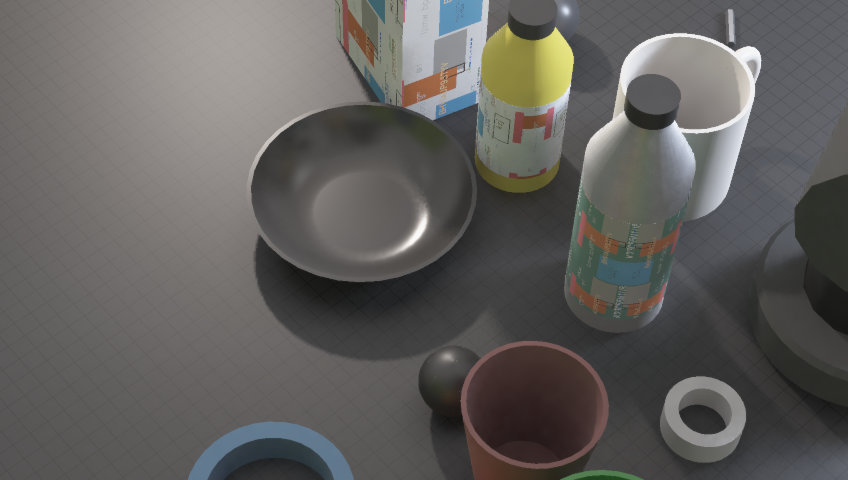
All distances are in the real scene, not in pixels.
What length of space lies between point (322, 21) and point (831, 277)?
44.0cm

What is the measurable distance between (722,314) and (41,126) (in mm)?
481

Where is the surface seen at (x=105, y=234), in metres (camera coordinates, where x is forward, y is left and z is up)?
(1.044, 0.210, 0.004)

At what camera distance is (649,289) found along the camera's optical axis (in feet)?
3.195

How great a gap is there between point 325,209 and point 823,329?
0.330 meters

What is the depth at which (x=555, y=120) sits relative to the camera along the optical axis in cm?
102.4

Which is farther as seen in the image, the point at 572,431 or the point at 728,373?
the point at 728,373

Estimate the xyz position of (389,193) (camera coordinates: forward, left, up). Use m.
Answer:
(1.065, 0.023, 0.031)

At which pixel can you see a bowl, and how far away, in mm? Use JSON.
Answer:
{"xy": [361, 191], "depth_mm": 1065}

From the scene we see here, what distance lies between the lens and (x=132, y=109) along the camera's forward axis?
1.110 meters

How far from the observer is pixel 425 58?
105.3cm

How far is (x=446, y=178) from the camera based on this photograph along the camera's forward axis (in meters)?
1.060

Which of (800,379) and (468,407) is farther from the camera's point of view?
(800,379)

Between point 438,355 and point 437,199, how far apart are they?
14.6 cm

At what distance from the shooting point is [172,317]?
1006 mm

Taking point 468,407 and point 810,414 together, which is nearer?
point 468,407

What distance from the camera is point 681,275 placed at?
3.392ft

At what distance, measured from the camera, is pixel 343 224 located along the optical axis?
3.439ft
